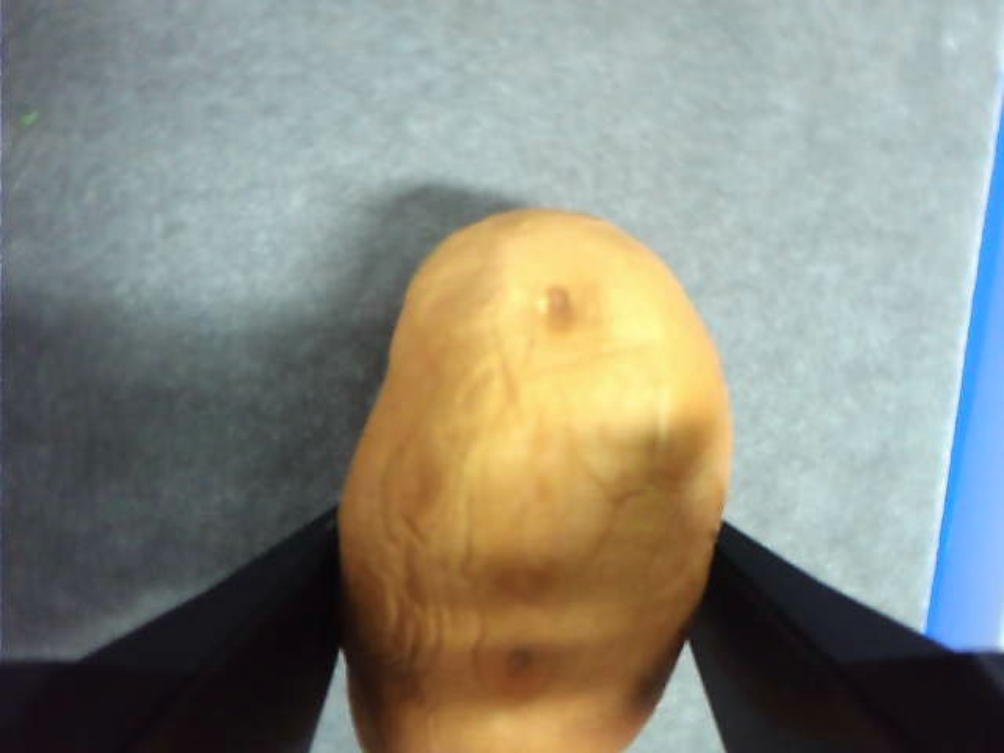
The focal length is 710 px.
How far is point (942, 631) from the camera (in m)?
0.17
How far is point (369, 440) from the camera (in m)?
0.09
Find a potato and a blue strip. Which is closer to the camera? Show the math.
Potato: pixel (532, 471), depth ~ 8.2 cm
Blue strip: pixel (970, 425), depth ~ 16.7 cm
Comparison: 8.2 < 16.7
Closer to the camera: potato
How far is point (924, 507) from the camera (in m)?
0.16
